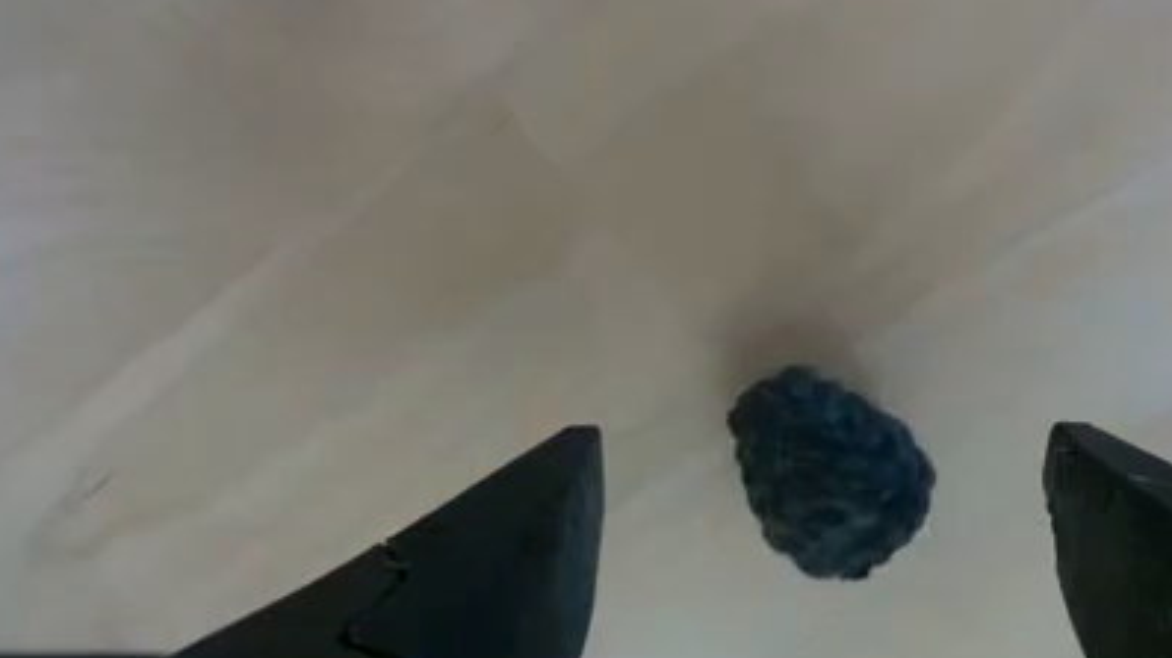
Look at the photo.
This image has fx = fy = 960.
- Determine the physical width of the dark berry at (828,470). Use inches. Format: JSON
- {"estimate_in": 1.1}
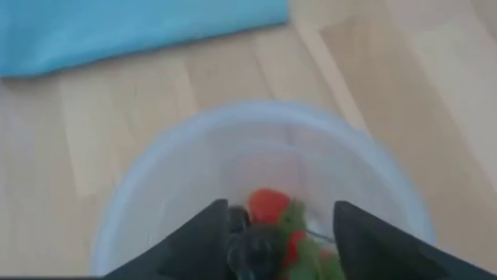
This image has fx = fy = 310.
- Determine the physical width of the strawberry at (269,205). Use inches. Format: JSON
- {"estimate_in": 0.8}
